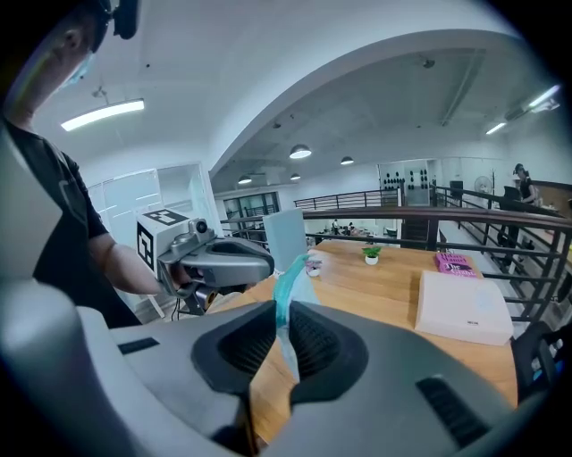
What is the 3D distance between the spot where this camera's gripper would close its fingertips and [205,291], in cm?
12.9

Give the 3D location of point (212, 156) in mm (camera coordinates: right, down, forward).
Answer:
(-1446, -1528, 2256)

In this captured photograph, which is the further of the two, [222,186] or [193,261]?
[222,186]

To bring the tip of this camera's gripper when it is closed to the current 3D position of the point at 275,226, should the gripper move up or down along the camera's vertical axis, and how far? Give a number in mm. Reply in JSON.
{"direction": "up", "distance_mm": 88}

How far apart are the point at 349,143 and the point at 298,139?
2.29 m

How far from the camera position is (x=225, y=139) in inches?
69.16

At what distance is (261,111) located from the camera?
1.11m

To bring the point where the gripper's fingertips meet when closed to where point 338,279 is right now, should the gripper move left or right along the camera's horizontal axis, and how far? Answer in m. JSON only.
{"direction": "right", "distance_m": 0.243}

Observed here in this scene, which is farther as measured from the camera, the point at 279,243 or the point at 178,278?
the point at 279,243

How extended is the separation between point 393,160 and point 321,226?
4292 millimetres

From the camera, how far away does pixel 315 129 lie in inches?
145.92

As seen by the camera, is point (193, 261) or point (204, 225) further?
point (204, 225)

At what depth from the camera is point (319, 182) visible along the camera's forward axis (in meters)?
6.31

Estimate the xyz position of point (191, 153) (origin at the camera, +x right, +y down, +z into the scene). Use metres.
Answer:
(-1.924, -1.661, 2.191)

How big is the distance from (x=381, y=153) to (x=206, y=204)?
6.40 metres

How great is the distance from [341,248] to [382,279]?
1.276ft

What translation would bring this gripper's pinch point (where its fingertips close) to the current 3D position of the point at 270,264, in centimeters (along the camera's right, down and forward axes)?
(-0.9, -2.0, 3.6)

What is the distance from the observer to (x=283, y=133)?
3715 mm

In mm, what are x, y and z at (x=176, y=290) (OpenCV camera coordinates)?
(-139, 72, 136)

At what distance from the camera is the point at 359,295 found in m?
0.44

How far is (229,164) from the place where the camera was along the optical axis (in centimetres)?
488.6

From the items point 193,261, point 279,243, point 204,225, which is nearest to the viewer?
point 193,261

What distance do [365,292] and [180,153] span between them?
11.208 feet

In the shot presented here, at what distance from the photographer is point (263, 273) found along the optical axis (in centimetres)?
13.8

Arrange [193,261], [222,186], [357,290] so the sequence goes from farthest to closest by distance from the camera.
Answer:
[222,186] > [357,290] > [193,261]

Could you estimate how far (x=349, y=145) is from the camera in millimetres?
4830

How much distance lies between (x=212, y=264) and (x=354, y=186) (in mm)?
6617
